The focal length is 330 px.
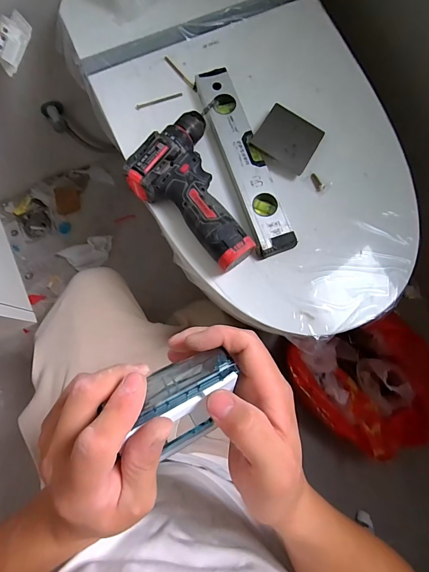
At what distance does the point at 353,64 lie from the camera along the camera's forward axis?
0.51 m

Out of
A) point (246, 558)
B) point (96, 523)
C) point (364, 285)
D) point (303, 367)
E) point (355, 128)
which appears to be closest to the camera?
point (96, 523)

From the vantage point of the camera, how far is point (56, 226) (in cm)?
92.6

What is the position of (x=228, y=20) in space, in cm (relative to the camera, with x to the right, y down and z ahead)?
(2.2, -42.3, 52.5)

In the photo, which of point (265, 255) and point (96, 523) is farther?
point (265, 255)

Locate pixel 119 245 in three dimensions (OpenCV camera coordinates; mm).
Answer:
(-265, -112, 920)

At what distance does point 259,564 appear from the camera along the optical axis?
0.28 meters

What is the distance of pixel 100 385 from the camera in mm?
210

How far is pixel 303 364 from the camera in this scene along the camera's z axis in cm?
74.2

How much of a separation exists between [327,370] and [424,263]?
371 millimetres

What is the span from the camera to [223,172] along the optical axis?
1.565 feet

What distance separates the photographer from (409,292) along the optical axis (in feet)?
2.88

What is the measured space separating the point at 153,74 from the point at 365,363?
0.71 meters

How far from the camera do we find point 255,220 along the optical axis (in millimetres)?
441

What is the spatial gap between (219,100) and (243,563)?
1.781ft

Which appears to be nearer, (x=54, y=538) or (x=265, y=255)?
(x=54, y=538)

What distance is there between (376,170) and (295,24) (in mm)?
277

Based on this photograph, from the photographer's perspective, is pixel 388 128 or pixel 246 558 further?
pixel 388 128

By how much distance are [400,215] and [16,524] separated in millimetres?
548

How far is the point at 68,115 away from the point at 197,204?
584mm

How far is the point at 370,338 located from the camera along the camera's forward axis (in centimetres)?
78.9

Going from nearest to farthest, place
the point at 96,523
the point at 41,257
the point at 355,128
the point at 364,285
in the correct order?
the point at 96,523
the point at 364,285
the point at 355,128
the point at 41,257

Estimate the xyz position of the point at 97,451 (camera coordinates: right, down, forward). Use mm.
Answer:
(-62, 88, 175)
